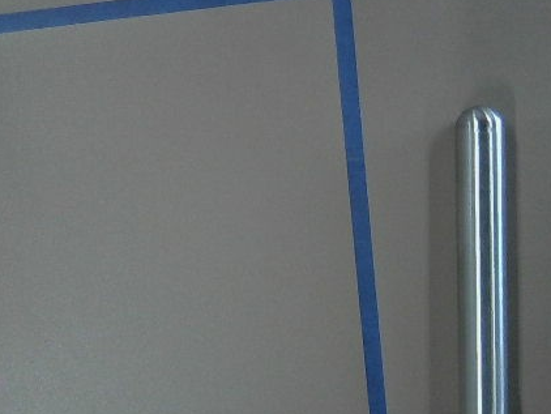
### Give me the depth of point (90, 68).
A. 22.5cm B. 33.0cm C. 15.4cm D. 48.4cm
B. 33.0cm

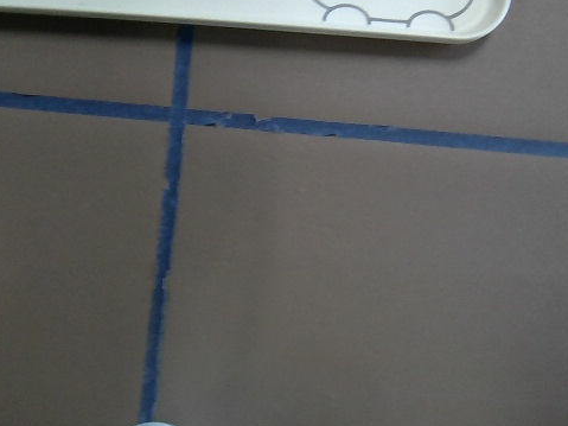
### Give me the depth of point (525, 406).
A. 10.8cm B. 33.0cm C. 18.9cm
B. 33.0cm

